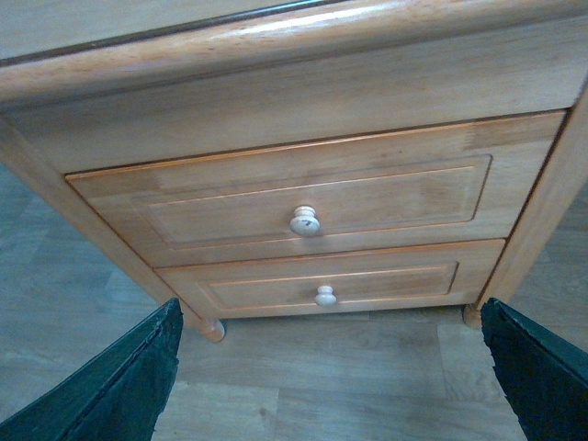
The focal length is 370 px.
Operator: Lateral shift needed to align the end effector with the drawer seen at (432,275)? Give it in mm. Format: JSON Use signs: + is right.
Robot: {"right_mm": 143}
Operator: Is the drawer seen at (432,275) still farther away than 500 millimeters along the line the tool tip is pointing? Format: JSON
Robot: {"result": false}
